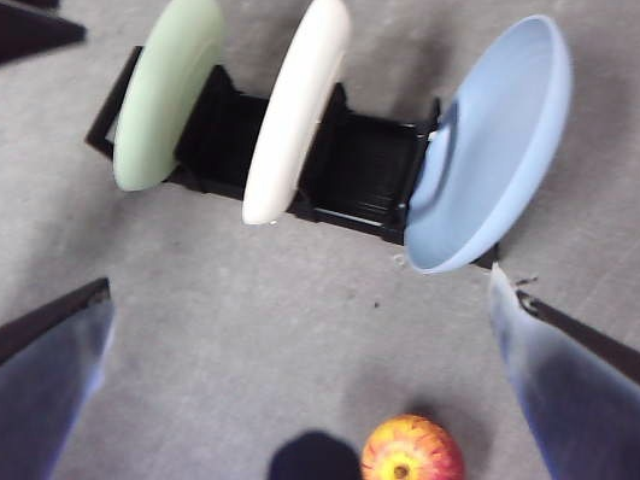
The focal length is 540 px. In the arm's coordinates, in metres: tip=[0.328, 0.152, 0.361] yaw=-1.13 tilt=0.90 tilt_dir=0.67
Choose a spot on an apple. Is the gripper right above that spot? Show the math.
Apple: at (409, 449)
Going straight down, the gripper lands at: (414, 417)
Offset right in the image ≈ -0.005 m
Offset up in the image ≈ -0.020 m
Image right, in the arm's axes = (cos(yaw), sin(yaw)) = (cos(-1.13), sin(-1.13)) = (0.427, -0.904)
Image up, in the arm's axes = (-sin(yaw), cos(yaw)) = (0.904, 0.427)
Move = offset right × image right + offset up × image up = -0.005 × (0.427, -0.904) + (-0.020) × (0.904, 0.427) = (-0.020, -0.004) m
New position = tip + move = (0.328, 0.152) + (-0.020, -0.004) = (0.308, 0.148) m
Distance to move = √((-0.020)² + (-0.004)²) = 0.02040 m
Lined up (within 0.02 m)? 0.02040 ≥ 0.02, so no
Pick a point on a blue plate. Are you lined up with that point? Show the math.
Blue plate: at (492, 148)
Going straight down, the gripper lands at: (414, 417)
Offset right in the image ≈ 0.077 m
Offset up in the image ≈ 0.182 m
Image right, in the arm's axes = (cos(yaw), sin(yaw)) = (cos(-1.13), sin(-1.13)) = (0.427, -0.904)
Image up, in the arm's axes = (-sin(yaw), cos(yaw)) = (0.904, 0.427)
Move = offset right × image right + offset up × image up = 0.077 × (0.427, -0.904) + 0.182 × (0.904, 0.427) = (0.197, 0.008) m
New position = tip + move = (0.328, 0.152) + (0.197, 0.008) = (0.525, 0.160) m
Distance to move = √(0.197² + 0.008²) = 0.197 m
Lined up (within 0.02 m)? 0.197 ≥ 0.02, so no
